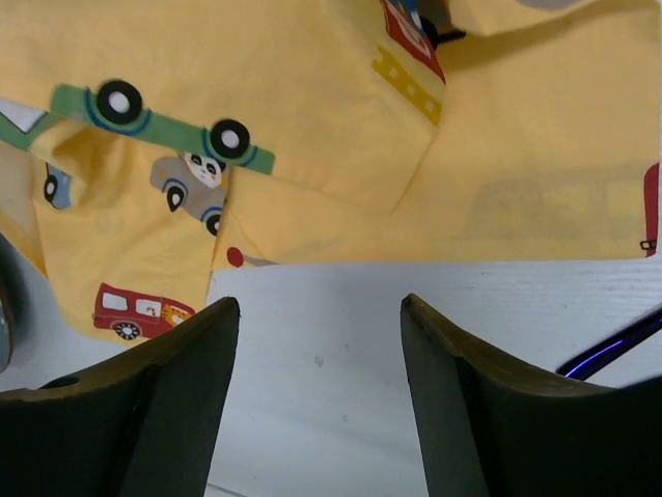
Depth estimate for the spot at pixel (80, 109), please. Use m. 0.163 m
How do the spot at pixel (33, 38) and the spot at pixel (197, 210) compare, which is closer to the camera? The spot at pixel (33, 38)
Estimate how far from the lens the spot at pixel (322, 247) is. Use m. 0.240 m
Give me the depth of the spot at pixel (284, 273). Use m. 0.259 m
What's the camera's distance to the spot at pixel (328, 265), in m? 0.243 m
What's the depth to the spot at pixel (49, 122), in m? 0.218 m
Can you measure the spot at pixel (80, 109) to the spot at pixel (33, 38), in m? 0.027 m
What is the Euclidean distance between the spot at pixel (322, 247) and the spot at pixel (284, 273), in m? 0.035 m
